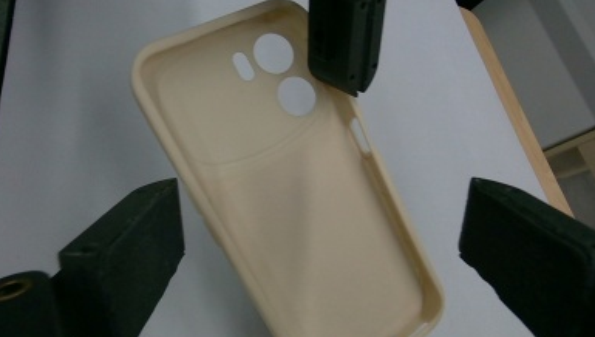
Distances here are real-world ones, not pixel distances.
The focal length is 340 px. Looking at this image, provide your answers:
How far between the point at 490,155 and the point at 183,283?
0.351 metres

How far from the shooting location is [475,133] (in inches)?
15.08

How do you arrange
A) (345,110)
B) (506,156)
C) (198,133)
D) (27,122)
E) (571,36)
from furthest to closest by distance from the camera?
(571,36) > (506,156) > (27,122) > (345,110) > (198,133)

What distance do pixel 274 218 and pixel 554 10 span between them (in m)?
1.629

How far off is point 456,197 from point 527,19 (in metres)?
1.441

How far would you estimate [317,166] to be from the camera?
15.5 centimetres

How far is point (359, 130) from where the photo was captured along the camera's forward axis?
0.517ft

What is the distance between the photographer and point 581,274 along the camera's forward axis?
0.206ft

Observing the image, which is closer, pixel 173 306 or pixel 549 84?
pixel 173 306

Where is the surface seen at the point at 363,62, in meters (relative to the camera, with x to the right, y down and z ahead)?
(0.027, -0.044, 0.139)

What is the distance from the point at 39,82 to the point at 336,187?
0.180m

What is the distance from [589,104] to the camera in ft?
3.900

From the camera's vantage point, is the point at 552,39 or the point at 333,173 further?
the point at 552,39

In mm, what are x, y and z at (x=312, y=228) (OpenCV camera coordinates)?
(7, 27, 153)

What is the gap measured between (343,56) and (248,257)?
9.0cm

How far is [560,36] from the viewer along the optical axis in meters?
1.264

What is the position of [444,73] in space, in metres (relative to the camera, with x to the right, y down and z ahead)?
(0.177, -0.114, 0.407)

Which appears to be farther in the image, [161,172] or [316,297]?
[161,172]

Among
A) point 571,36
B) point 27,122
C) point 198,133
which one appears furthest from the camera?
point 571,36

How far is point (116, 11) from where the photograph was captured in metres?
0.234

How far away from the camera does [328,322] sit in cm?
15.2

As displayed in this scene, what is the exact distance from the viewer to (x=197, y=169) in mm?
133

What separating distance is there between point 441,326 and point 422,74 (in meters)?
0.264
